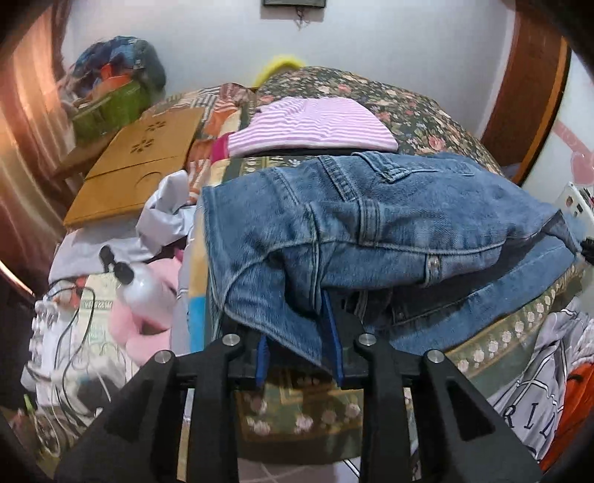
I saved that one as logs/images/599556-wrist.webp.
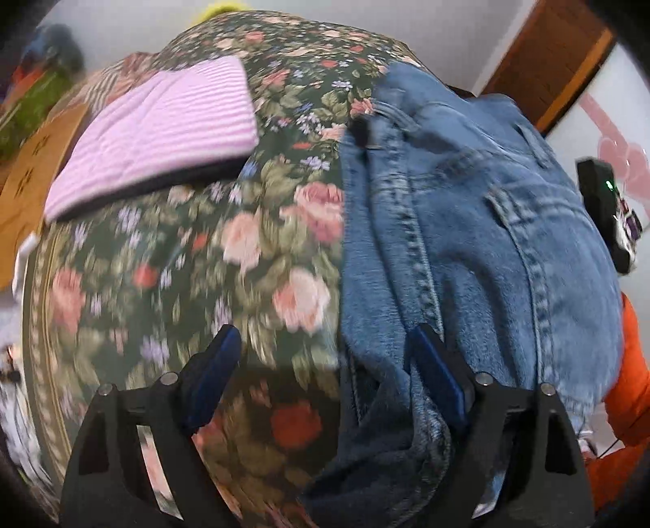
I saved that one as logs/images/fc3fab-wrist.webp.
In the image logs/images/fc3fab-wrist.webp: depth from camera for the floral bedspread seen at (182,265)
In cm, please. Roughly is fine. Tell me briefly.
Around 18 centimeters.
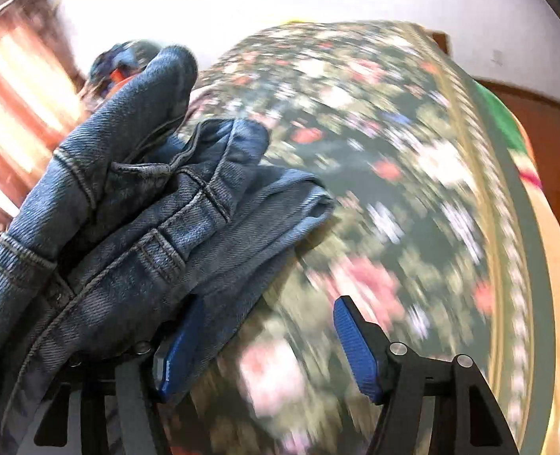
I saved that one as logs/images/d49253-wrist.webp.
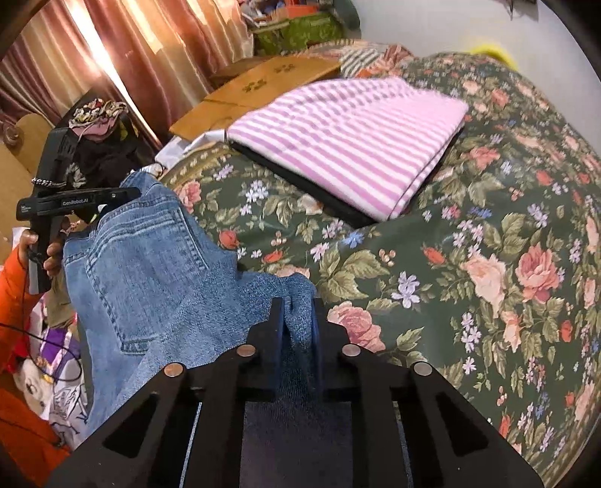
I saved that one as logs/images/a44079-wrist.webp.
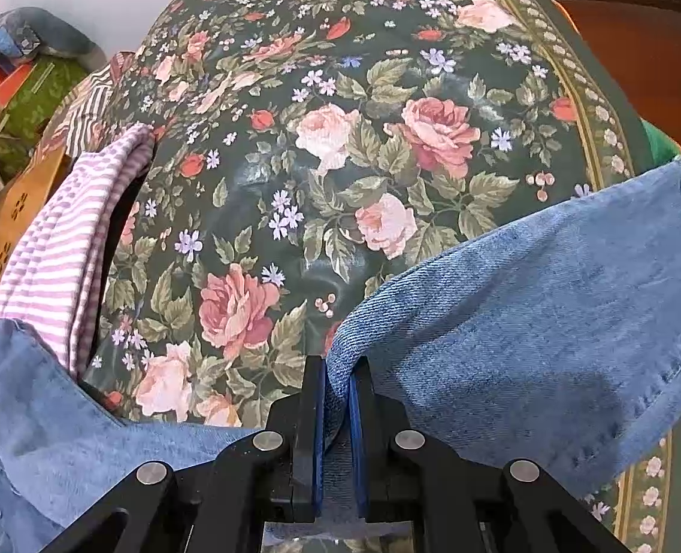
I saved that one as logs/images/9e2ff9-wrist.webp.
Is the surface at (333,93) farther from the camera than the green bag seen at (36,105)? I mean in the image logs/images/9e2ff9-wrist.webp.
No.
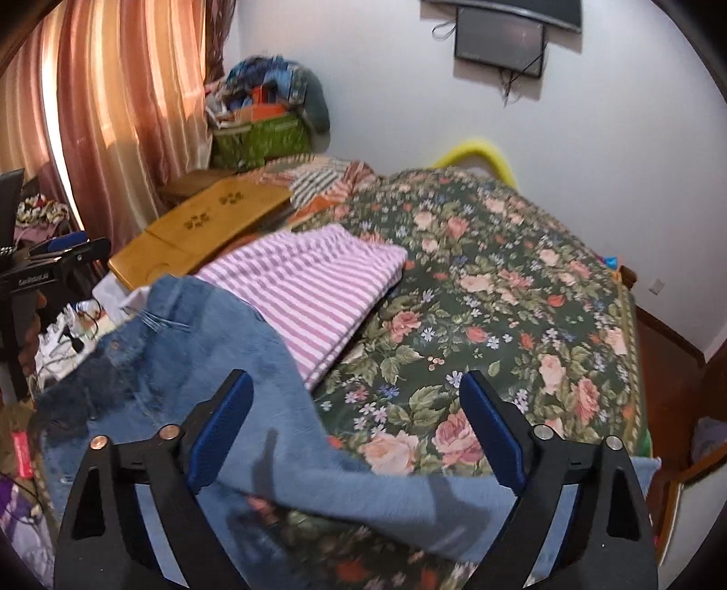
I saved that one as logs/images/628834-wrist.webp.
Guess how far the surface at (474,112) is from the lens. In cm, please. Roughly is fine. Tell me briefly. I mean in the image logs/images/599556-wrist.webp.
Approximately 158 centimeters.
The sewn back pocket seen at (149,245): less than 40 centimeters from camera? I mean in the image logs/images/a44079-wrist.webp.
Yes.
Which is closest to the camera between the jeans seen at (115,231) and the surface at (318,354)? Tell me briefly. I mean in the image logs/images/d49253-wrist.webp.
It's the jeans seen at (115,231).
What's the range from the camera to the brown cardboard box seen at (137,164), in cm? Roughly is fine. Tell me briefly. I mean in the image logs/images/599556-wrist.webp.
It's about 45 centimeters away.
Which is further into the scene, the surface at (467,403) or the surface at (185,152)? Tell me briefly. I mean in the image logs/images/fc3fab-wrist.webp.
I'd go with the surface at (185,152).
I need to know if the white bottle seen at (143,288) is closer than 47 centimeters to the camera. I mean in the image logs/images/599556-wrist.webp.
Yes.
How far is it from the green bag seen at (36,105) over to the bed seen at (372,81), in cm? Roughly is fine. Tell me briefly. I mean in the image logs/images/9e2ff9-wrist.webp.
They're about 161 centimeters apart.
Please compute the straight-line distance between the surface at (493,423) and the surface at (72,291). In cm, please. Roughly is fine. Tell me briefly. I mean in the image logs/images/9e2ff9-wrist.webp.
About 33 centimeters.
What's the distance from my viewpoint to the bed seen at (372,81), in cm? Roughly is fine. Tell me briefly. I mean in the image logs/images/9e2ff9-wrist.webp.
Roughly 23 centimeters from the viewpoint.
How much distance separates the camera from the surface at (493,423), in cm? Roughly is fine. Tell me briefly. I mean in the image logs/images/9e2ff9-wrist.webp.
14 centimeters or so.
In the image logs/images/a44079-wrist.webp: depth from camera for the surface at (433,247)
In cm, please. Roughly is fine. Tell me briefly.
Estimated at 18 centimeters.
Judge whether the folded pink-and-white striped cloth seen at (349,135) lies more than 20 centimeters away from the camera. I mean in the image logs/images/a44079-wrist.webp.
Yes.
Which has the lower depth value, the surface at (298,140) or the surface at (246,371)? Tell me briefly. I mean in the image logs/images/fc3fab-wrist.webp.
The nearer one is the surface at (246,371).
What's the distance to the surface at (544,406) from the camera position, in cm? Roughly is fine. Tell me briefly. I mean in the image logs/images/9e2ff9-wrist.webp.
Its depth is about 15 centimeters.
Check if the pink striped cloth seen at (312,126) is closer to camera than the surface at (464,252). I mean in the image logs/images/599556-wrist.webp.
No.
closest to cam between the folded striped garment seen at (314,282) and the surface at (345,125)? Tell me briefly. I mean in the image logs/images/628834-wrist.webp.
The folded striped garment seen at (314,282).
